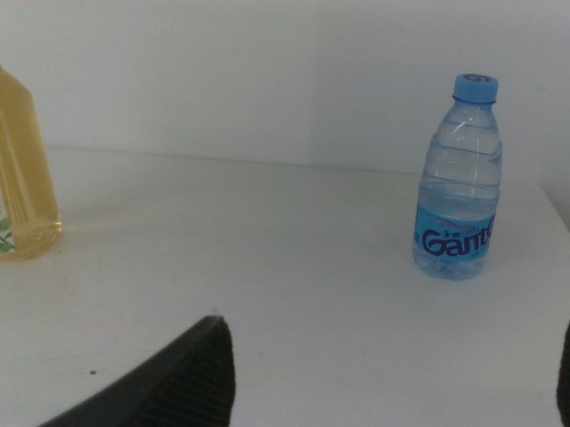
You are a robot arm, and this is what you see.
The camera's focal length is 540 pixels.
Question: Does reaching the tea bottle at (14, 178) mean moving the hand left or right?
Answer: left

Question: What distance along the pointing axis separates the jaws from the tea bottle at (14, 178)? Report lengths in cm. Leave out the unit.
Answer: 27.9

